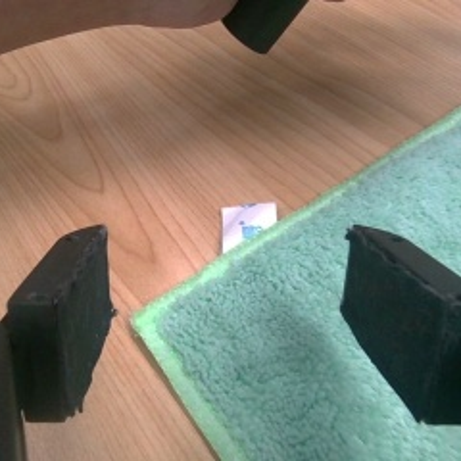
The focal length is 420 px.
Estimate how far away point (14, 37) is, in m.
0.139
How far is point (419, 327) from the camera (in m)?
0.073
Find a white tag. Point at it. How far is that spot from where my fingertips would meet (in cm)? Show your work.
Where the fingertips would meet: pixel (224, 254), depth ~ 11.2 cm
White tag: pixel (250, 218), depth ~ 15.7 cm
Forward = object depth - fingertip depth = 15.7 - 11.2 = 4.5 cm
Right of the fingertips ~ 1.3 cm
Down from the fingertips ~ -1.1 cm
Straight-line distance = sqrt(forward**2 + right**2 + down**2) = sqrt(4.5**2 + 1.3**2 + (-1.1)**2) = 4.8 cm
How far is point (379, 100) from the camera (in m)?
0.192
